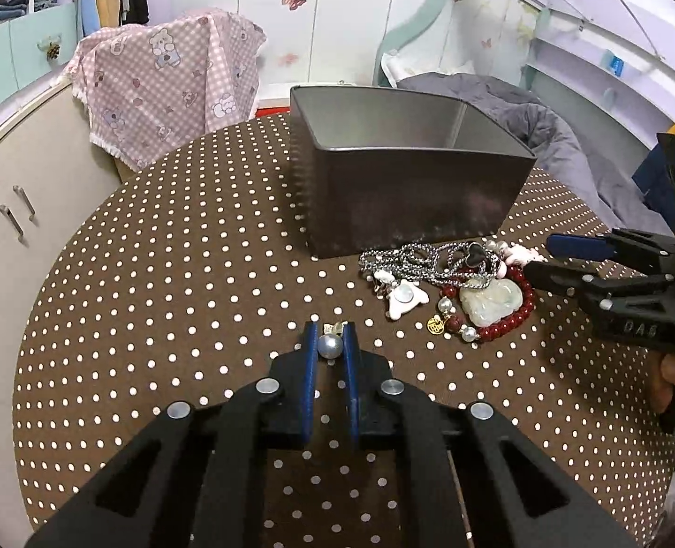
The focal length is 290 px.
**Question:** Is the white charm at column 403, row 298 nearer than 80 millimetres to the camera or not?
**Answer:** no

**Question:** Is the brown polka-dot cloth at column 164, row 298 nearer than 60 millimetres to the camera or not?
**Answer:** no

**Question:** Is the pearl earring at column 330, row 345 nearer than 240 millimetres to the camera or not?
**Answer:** yes

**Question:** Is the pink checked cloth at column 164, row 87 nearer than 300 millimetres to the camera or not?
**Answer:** no

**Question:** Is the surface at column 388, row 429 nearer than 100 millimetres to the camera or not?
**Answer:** yes

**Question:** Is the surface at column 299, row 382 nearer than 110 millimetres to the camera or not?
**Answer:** yes

